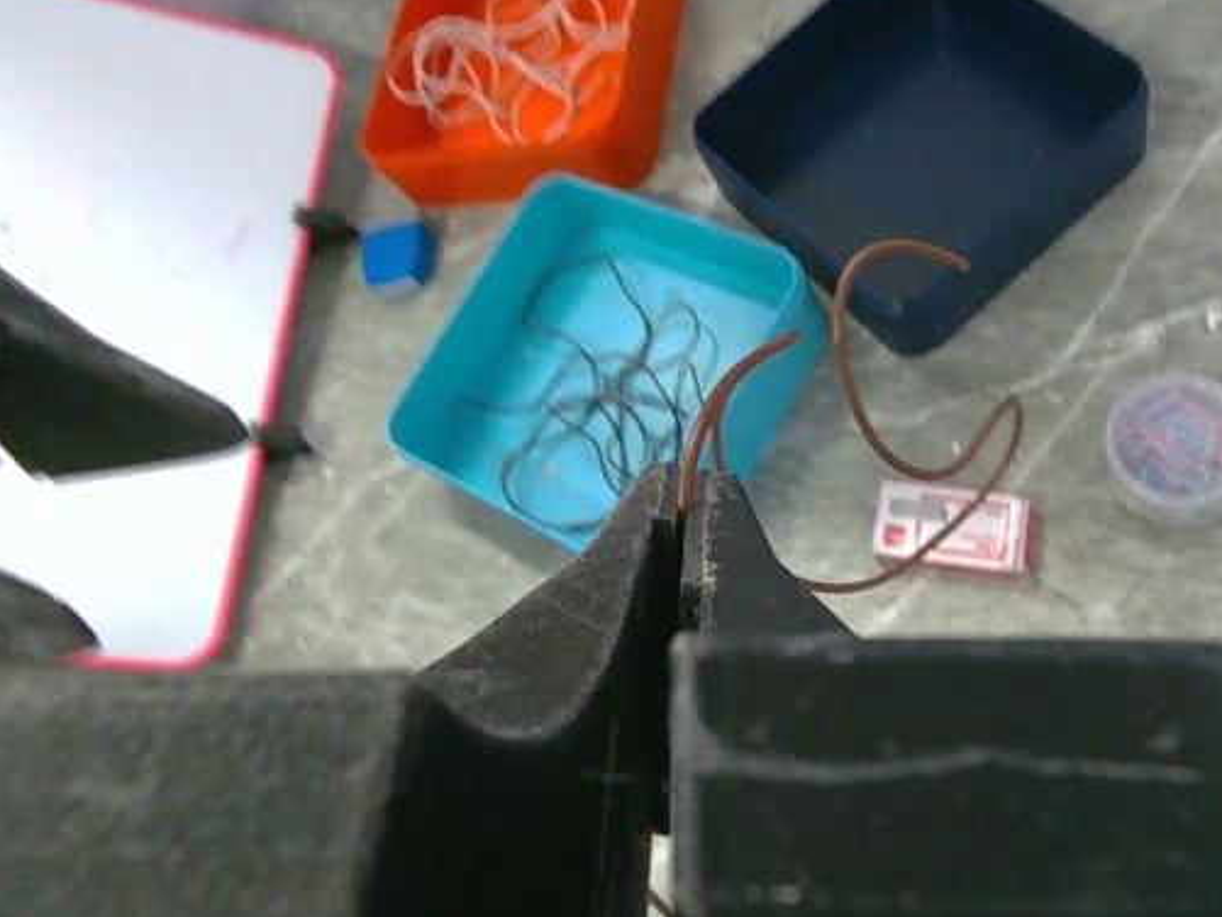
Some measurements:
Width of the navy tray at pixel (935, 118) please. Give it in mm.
about 194 millimetres
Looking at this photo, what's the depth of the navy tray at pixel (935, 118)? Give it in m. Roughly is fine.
about 0.62 metres
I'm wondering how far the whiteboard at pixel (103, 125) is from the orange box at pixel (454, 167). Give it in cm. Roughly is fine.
about 22 centimetres
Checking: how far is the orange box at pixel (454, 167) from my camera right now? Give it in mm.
about 658 millimetres
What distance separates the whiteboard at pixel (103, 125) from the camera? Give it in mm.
about 661 millimetres
